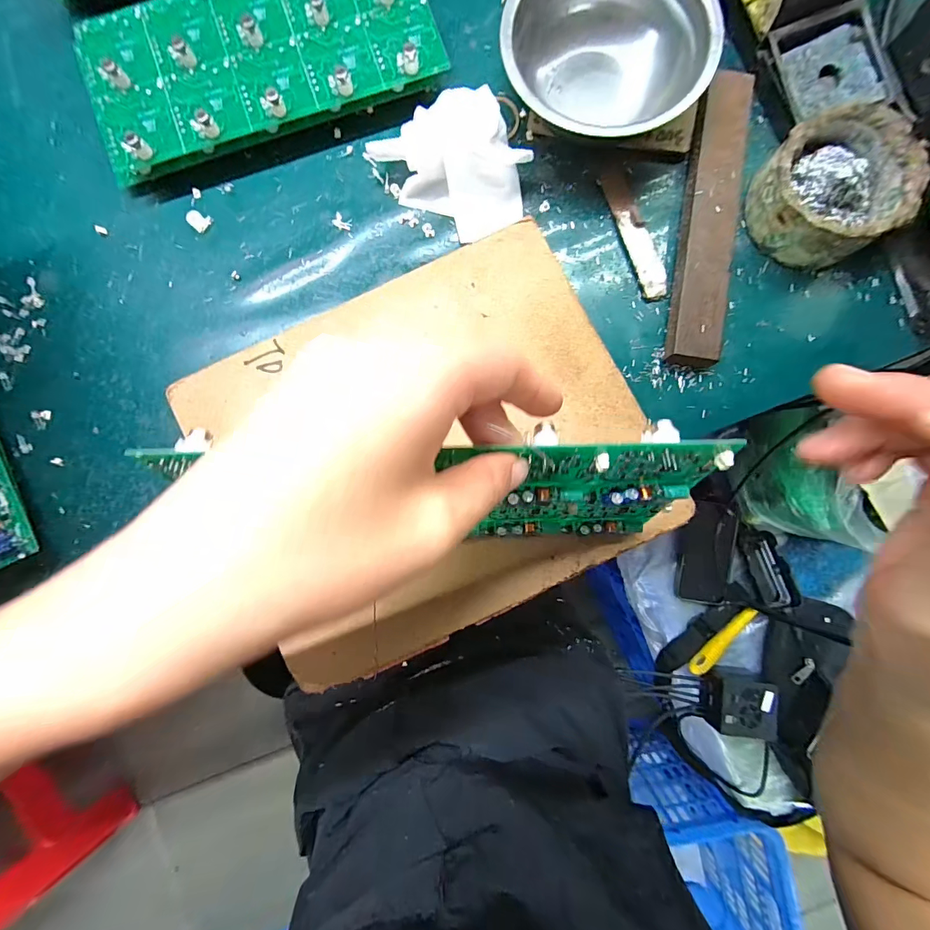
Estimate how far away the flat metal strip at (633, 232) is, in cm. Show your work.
Opposite edges: (608, 165), (661, 299)
True size ≈ 9.8 cm
Size in pixels = √((661 - 608)² + (299 - 165)²) = 144 px
Focal length ≈ 400 px
Depth = focal length × true size / size in pixels = 400 × 9.8 / 144 = 27.2 cm
